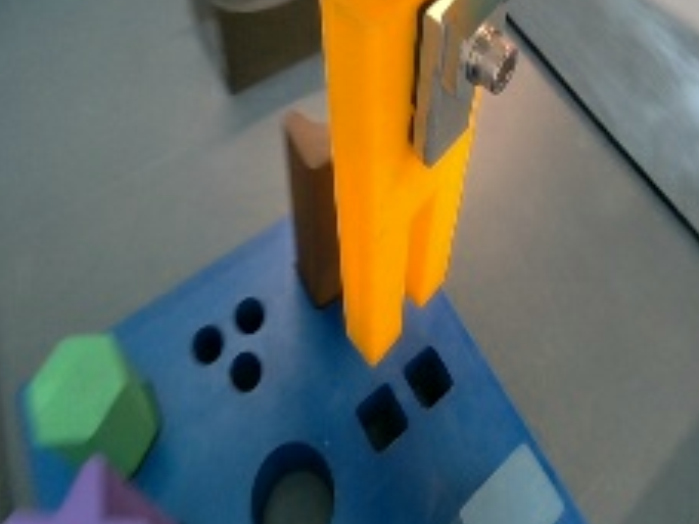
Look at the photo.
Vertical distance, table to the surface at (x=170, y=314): 1.9 inches
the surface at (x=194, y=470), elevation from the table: 1.9 inches
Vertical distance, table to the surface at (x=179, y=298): 1.9 inches
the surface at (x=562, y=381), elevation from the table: 0.0 inches
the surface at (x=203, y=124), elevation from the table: 0.0 inches
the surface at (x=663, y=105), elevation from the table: 1.4 inches
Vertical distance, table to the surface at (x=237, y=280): 1.9 inches
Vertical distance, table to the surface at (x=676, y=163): 0.8 inches
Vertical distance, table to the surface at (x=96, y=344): 3.9 inches
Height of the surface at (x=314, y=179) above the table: 5.7 inches
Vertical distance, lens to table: 12.5 inches
